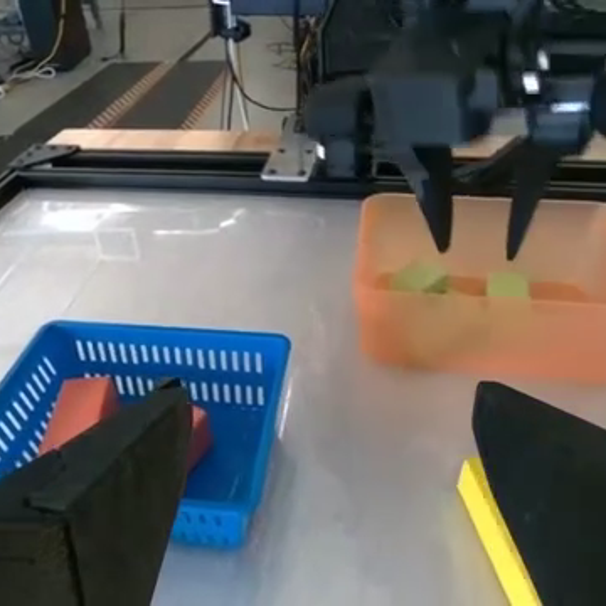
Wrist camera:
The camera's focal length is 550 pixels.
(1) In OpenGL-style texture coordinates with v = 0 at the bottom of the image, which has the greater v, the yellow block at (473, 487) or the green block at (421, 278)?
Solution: The green block.
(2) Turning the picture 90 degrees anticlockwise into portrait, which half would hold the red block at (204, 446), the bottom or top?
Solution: Bottom.
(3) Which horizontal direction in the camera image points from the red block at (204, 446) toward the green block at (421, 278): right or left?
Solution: Right.
